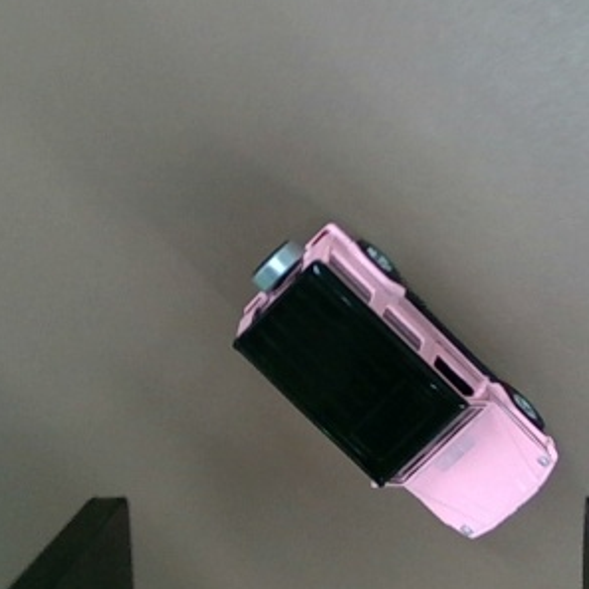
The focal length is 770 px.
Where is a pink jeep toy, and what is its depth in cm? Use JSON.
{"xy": [332, 330], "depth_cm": 25.2}
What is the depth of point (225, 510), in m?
0.316
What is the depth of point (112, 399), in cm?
31.2
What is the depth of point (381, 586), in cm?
31.6
